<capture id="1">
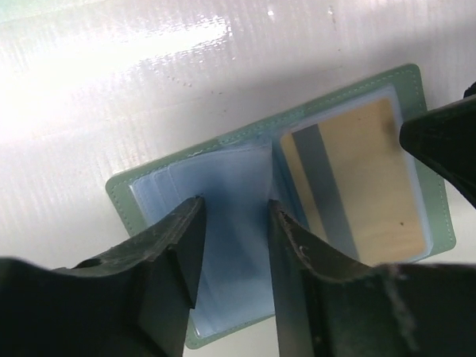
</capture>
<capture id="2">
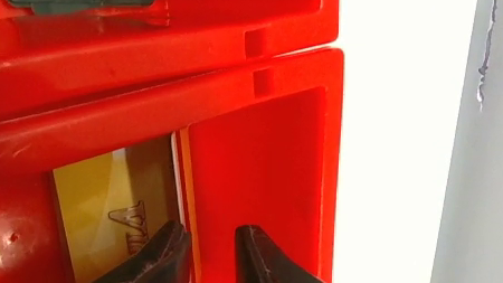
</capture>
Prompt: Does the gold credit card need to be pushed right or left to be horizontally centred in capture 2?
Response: Right.

